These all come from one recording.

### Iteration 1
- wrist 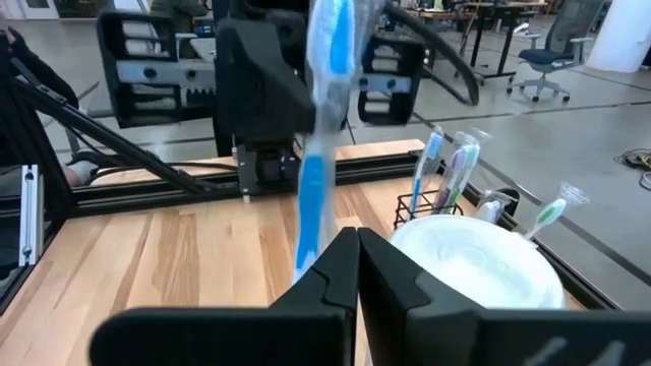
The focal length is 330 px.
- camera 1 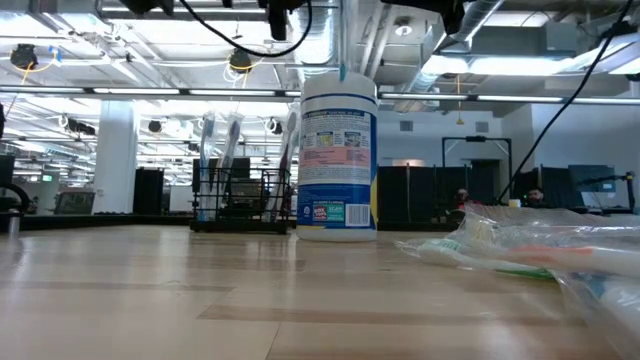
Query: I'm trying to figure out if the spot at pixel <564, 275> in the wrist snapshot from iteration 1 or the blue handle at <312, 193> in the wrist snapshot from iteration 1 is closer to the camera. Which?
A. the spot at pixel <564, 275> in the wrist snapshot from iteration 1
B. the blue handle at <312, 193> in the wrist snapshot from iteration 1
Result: B
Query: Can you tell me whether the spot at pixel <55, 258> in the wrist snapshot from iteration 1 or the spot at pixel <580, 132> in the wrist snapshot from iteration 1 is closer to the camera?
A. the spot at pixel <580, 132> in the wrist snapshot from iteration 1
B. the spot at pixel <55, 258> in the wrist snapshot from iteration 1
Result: B

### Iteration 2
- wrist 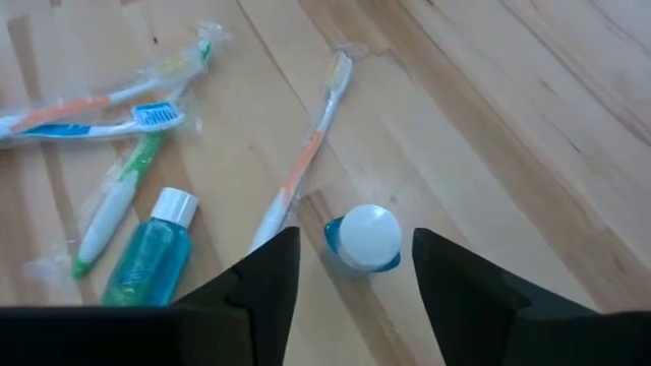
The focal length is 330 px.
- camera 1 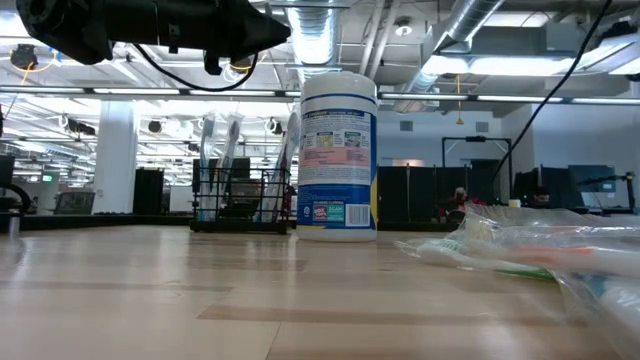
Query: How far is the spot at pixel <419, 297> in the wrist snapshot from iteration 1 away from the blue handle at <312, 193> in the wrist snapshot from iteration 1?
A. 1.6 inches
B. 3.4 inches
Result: B

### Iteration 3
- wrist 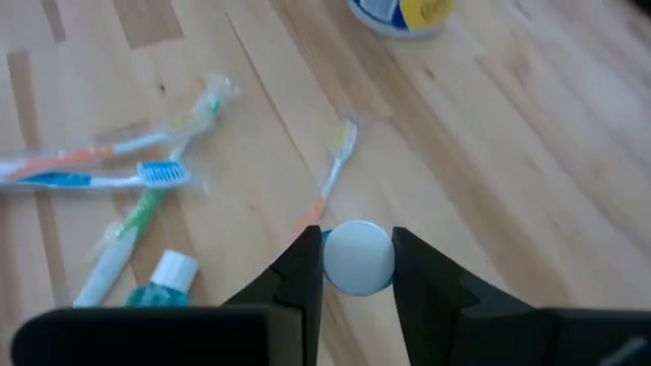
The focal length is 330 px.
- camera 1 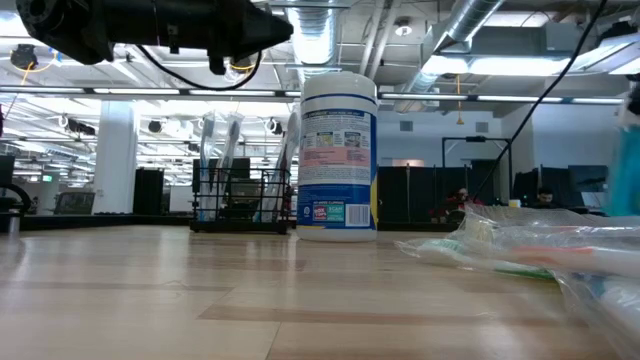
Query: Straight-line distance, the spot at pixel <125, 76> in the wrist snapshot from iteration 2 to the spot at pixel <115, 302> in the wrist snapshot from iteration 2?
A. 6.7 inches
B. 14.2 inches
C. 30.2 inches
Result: A
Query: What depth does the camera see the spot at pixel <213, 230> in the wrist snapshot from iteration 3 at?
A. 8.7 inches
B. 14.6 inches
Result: A
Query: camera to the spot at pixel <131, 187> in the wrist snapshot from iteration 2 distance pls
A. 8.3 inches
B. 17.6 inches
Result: A
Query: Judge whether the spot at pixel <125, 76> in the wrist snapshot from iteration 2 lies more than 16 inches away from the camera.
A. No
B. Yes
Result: A
